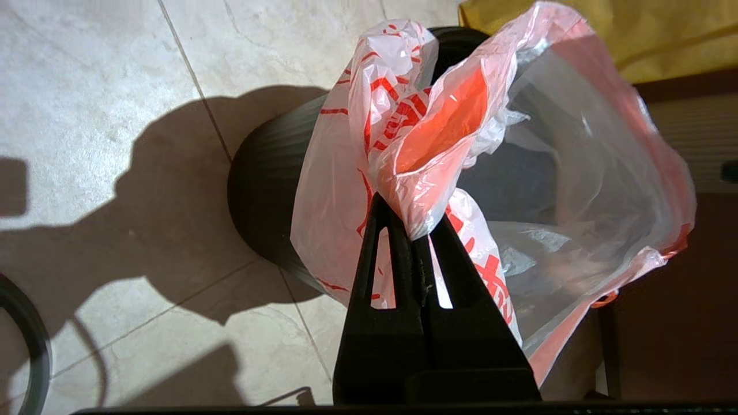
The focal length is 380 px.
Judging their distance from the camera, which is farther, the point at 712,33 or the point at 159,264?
the point at 712,33

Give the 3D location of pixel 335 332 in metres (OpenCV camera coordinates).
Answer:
(-0.046, 0.180, 0.551)

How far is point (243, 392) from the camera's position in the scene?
1.533 feet

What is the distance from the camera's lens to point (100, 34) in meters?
0.37

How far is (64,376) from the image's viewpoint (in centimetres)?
35.9

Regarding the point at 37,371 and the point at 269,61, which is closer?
the point at 37,371

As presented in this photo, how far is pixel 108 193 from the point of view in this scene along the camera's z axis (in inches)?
14.74

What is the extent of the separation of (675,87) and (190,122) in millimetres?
738

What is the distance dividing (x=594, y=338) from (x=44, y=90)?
1339 mm

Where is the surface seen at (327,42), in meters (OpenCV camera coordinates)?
(-0.056, -0.239, 0.534)

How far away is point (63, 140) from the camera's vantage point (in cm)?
35.1

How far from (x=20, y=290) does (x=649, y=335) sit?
4.287ft

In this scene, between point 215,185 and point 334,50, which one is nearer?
point 215,185

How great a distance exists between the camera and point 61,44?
13.68 inches

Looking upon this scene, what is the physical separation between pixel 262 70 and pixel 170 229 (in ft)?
0.74

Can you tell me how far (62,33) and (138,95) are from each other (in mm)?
75

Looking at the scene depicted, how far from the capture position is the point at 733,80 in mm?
562

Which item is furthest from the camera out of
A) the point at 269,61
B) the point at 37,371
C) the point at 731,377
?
the point at 731,377

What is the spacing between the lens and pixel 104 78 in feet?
1.21

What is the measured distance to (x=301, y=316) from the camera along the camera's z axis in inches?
20.28

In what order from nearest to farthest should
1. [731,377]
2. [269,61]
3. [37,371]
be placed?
[37,371] → [269,61] → [731,377]

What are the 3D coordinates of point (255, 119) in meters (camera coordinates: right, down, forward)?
(-0.139, -0.115, 0.468)

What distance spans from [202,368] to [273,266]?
0.466 feet
